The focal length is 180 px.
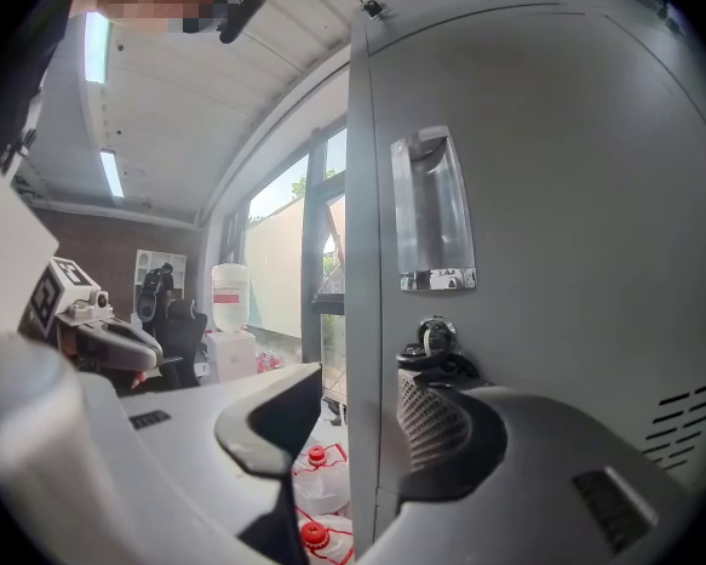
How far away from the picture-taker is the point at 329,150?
4.460 feet

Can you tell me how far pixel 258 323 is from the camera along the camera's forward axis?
1.926m

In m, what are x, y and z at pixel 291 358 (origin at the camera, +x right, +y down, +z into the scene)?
(-0.545, 0.667, 1.508)

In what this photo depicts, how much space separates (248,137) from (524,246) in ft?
7.917

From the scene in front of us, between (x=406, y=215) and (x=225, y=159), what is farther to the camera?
(x=225, y=159)

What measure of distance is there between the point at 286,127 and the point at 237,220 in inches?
69.22

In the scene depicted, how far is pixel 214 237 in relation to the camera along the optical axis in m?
2.668

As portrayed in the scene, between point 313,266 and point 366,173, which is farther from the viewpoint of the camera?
point 313,266

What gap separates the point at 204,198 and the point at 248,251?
187.1 cm

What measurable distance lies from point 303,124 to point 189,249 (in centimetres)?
307.4

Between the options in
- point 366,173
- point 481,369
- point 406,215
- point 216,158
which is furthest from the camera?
point 216,158

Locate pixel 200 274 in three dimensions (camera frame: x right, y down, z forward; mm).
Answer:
(-2622, -125, 2636)

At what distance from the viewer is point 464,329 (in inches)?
3.31

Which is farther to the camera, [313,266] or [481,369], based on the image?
[313,266]

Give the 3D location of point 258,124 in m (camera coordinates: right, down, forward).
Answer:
(-0.957, -1.569, 1.364)

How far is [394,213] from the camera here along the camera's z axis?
11.3cm

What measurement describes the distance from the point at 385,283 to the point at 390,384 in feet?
0.217

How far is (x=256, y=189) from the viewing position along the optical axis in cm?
221.5

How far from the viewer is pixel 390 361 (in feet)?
0.357

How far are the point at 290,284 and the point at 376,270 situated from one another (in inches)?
60.08

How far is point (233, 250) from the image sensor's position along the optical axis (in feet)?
8.437

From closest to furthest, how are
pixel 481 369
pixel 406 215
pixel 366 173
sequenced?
pixel 481 369 → pixel 406 215 → pixel 366 173

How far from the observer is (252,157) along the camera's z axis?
164.3cm
